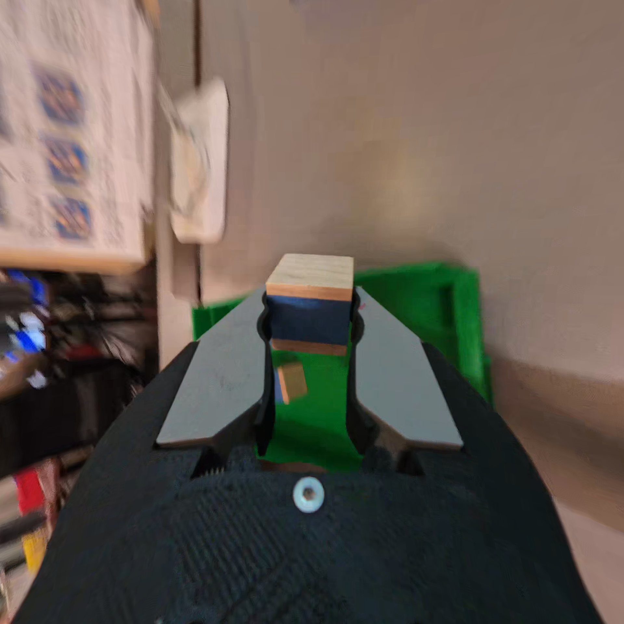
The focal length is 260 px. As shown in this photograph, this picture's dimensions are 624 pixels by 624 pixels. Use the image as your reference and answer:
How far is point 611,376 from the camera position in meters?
0.18

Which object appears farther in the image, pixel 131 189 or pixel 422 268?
pixel 131 189

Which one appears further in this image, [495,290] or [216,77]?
[216,77]

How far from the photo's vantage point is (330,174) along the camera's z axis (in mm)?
303

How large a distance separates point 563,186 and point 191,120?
52.4 centimetres

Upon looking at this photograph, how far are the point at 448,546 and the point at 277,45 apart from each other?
18.90 inches

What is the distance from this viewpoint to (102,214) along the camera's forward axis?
29.9 centimetres

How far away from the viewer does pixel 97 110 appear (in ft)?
0.92

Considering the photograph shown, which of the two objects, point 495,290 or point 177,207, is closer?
point 495,290

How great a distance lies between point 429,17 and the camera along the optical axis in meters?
0.23

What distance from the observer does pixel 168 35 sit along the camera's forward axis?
47.7 centimetres

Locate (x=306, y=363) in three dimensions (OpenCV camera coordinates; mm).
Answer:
(-7, 68, 344)

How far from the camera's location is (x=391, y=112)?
25.6 cm

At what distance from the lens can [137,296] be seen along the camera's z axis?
2306mm

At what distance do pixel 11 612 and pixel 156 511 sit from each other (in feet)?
11.37

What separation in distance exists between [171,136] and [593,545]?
2.494 ft

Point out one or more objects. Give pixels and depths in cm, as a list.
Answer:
- wooden cube [310, 304]: 12.1 cm
- board [67, 135]: 27.2 cm
- green bin [438, 324]: 24.6 cm

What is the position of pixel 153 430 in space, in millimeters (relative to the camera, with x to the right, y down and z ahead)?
(-39, 29, 64)
